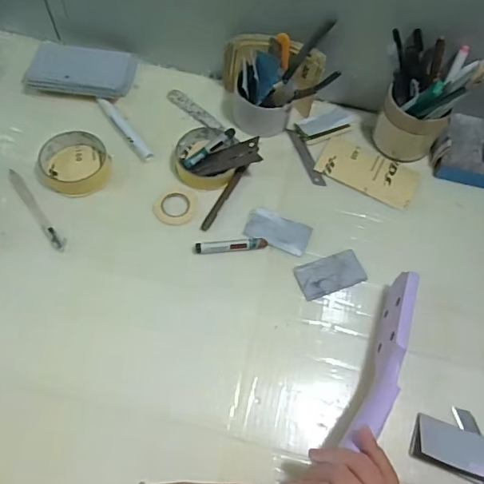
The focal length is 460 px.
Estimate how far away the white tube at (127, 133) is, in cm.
59.6
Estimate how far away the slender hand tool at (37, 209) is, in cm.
54.2
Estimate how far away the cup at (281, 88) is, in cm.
59.0
